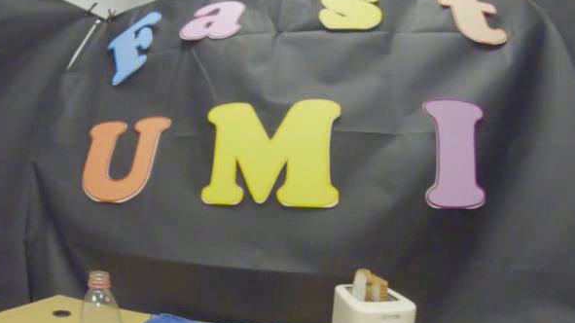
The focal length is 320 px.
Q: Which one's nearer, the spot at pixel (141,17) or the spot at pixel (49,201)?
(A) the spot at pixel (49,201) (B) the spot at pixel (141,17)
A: A
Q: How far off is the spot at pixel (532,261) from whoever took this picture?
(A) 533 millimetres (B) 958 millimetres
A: A
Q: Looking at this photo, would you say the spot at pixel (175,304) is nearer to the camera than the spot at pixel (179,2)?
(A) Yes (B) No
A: A
